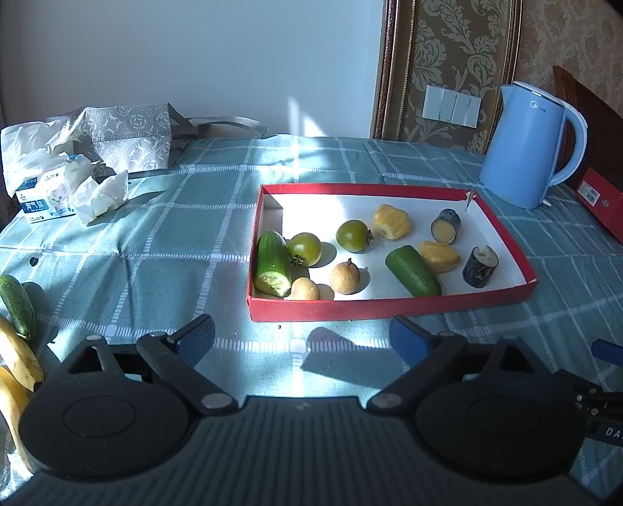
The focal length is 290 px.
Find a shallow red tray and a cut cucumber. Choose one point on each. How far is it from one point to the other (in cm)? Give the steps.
Shallow red tray: pixel (389, 308), depth ~ 24.0 cm
Cut cucumber: pixel (273, 263), depth ~ 25.5 cm
Gap in the image plane ~ 10.9 cm
Depth gap = 25.5 - 24.0 = 1.5 cm
Distance = sqrt(gap in the image plane**2 + depth gap**2) = sqrt(10.9**2 + 1.5**2) = 11.0 cm
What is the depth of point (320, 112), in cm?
71.4
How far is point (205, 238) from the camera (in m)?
0.329
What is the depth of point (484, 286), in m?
0.282
